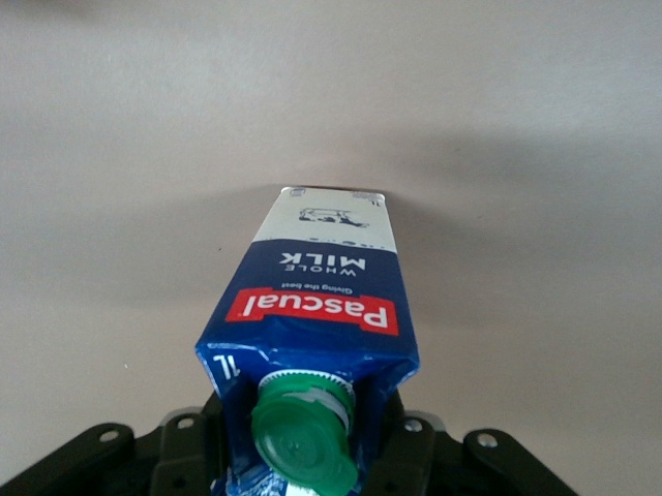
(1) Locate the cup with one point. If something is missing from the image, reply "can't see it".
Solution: can't see it
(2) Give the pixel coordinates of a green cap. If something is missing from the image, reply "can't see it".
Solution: (x=305, y=438)
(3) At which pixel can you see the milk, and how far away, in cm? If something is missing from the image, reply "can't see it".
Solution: (x=326, y=296), 14.8 centimeters
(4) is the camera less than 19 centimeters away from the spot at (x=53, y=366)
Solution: Nope.
